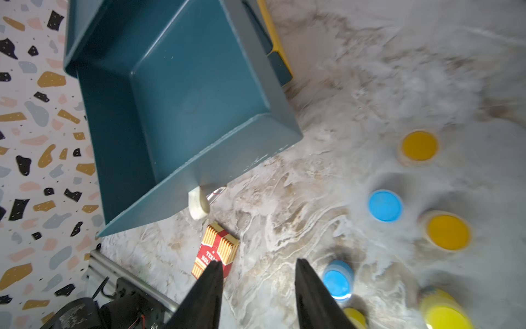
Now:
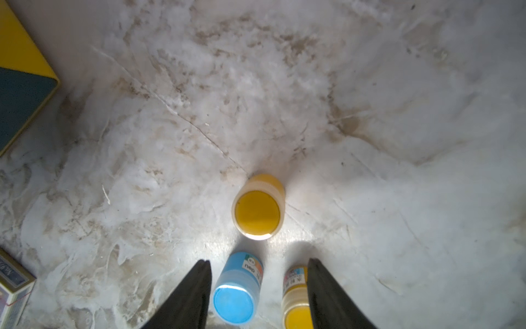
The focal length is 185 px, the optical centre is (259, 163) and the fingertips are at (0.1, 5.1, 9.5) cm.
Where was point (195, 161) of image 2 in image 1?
[362, 126]
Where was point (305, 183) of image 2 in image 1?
[452, 146]
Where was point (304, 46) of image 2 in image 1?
[463, 63]
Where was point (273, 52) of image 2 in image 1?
[437, 66]
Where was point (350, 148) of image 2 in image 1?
[497, 125]
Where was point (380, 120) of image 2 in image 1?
out of view
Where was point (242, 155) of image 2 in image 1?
[399, 124]
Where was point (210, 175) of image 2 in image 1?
[371, 136]
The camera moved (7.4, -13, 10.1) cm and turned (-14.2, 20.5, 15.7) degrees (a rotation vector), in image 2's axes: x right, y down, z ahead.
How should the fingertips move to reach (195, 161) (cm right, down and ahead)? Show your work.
Same point in image 1: (362, 126)
Lens distortion: small
With the camera's turn undone = (362, 126) rotated by (14.2, -20.5, -15.7) degrees = (274, 64)
Parallax in y = 64 − 161 = -97 px
Pixels from centre = 64 − 163 = -99 px
Depth = (focal length × move down − pixels from centre × move ahead) ÷ parallax = (185 × (-13) − (-99) × 10.1) ÷ (-97) = (-2405 − (-999.9)) ÷ (-97) = -1405.1 ÷ (-97) = 14.5 cm
Right of the camera = (x − centre x) × depth ÷ focal length = (195 − 259) × 14.5 ÷ 185 = -5.0 cm
Down from the camera = (y − centre y) × depth ÷ focal length = (161 − 163) × 14.5 ÷ 185 = -0.2 cm
Offset = (right, down, depth) − fingertips = (-5.0, -0.2, 14.5) − (0.1, 5.1, 9.5) = (-5.1, -5.3, 5.0) cm
Would closing now pinch that exact spot? no
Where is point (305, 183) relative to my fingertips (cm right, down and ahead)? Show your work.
Same point in image 1: (452, 146)
Lens distortion: small
With the camera's turn undone = (452, 146) rotated by (14.2, -20.5, -15.7) degrees = (343, 72)
Parallax in y = 72 − 183 = -111 px
Pixels from centre = 72 − 163 = -91 px
Depth = (focal length × move down − pixels from centre × move ahead) ÷ parallax = (185 × (-13) − (-91) × 10.1) ÷ (-111) = (-2405 − (-919.1)) ÷ (-111) = -1485.9 ÷ (-111) = 13.4 cm
Right of the camera = (x − centre x) × depth ÷ focal length = (305 − 259) × 13.4 ÷ 185 = 3.3 cm
Down from the camera = (y − centre y) × depth ÷ focal length = (183 − 163) × 13.4 ÷ 185 = 1.4 cm
Offset = (right, down, depth) − fingertips = (3.3, 1.4, 13.4) − (0.1, 5.1, 9.5) = (3.2, -3.7, 3.9) cm
Would closing now pinch that exact spot? no
